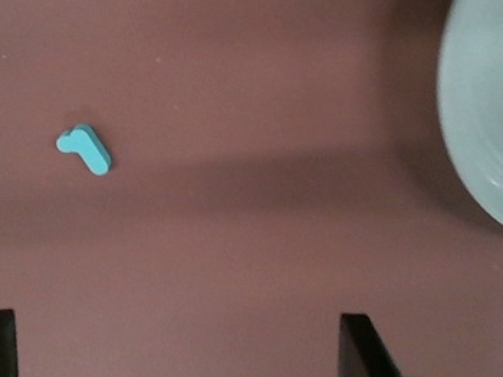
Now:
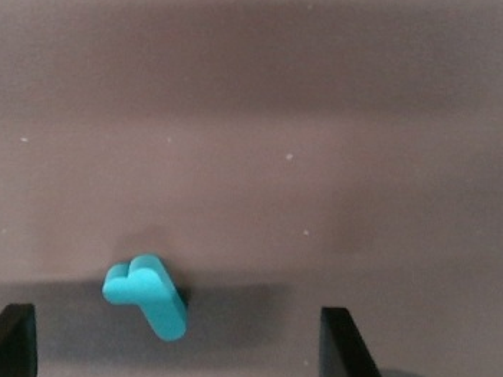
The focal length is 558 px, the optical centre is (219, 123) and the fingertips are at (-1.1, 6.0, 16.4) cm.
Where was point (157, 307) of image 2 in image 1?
[87, 151]
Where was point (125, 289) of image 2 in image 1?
[71, 144]
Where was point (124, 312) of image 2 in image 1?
[68, 157]
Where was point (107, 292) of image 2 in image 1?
[58, 146]
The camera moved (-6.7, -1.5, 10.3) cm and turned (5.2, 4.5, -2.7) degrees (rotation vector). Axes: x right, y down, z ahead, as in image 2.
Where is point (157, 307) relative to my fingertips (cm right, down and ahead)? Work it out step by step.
Same point in image 1: (87, 151)
Lens distortion: small
With the camera's turn undone = (87, 151) rotated by (-5.2, -4.5, 2.7) degrees = (36, 196)
Disparity in x = 36 - 157 = -121 px
Pixels from centre = 36 - 219 = -183 px
Depth = (focal length * move right - pixels from centre * move ahead) / disparity = (558 * (-6.7) - (-183) * 10.3) / (-121) = (-3738.6 - (-1884.9)) / (-121) = -1853.7 / (-121) = 15.3 cm
Right of the camera = (x - centre x) * depth / focal length = (157 - 219) * 15.3 / 558 = -1.7 cm
Down from the camera = (y - centre y) * depth / focal length = (307 - 123) * 15.3 / 558 = 5.0 cm
From the fingertips = (right, down, depth) - fingertips = (-1.7, 5.0, 15.3) - (-1.1, 6.0, 16.4) = (-0.6, -1.0, -1.1) cm
Would closing now pinch that exact spot? yes
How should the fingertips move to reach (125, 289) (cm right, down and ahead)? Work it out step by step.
Same point in image 1: (71, 144)
Lens distortion: small
With the camera's turn undone = (71, 144) rotated by (-5.2, -4.5, 2.7) degrees = (20, 188)
Disparity in x = 20 - 125 = -105 px
Pixels from centre = 20 - 219 = -199 px
Depth = (focal length * move right - pixels from centre * move ahead) / disparity = (558 * (-6.7) - (-199) * 10.3) / (-105) = (-3738.6 - (-2049.7)) / (-105) = -1688.9 / (-105) = 16.1 cm
Right of the camera = (x - centre x) * depth / focal length = (125 - 219) * 16.1 / 558 = -2.7 cm
Down from the camera = (y - centre y) * depth / focal length = (289 - 123) * 16.1 / 558 = 4.8 cm
From the fingertips = (right, down, depth) - fingertips = (-2.7, 4.8, 16.1) - (-1.1, 6.0, 16.4) = (-1.6, -1.2, -0.3) cm
Would closing now pinch that exact spot? maybe
